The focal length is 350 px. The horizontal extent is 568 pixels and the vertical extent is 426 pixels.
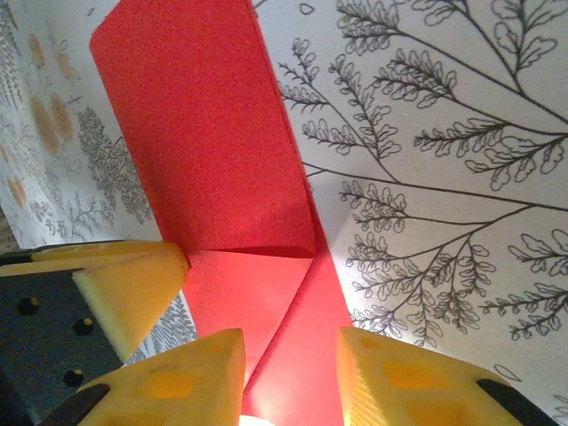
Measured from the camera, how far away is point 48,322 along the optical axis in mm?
109

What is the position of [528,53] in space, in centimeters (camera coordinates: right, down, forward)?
(4.1, -2.7, 5.9)

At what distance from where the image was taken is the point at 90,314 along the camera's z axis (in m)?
0.113

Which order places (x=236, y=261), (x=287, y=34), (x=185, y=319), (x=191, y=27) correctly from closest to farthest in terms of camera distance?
1. (x=287, y=34)
2. (x=191, y=27)
3. (x=236, y=261)
4. (x=185, y=319)

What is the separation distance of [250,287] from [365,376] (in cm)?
7.9

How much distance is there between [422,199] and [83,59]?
0.174 meters

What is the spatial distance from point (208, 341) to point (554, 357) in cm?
7.6

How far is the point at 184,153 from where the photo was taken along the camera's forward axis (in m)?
0.138

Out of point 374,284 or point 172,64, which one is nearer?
point 374,284

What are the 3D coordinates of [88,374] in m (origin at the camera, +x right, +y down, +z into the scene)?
(-0.066, 0.054, 0.114)

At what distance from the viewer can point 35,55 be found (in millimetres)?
209

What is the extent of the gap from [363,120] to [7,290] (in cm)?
11.6

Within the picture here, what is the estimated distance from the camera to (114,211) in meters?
0.211

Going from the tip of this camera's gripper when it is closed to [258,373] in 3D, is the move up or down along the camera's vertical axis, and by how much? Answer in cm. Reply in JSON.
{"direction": "down", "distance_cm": 3.9}

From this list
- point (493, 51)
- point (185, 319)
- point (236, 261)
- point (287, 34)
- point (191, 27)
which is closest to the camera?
point (493, 51)

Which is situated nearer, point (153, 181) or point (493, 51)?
point (493, 51)

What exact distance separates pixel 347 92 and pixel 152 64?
0.283ft

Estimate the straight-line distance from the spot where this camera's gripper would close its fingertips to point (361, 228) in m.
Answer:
0.037

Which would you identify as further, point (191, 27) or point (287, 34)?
point (191, 27)

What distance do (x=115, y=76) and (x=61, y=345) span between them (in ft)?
0.368

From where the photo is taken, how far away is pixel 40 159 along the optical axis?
0.280m

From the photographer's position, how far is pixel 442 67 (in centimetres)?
6.8

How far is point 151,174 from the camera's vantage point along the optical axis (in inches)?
6.38

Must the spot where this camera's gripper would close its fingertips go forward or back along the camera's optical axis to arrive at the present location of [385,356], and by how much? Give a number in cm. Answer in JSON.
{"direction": "back", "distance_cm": 2.1}

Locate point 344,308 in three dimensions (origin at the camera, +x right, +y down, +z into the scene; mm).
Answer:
(18, 30, 109)

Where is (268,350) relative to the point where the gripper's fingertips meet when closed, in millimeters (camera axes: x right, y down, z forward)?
(-9, 23, 54)

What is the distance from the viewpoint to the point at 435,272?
0.276 ft
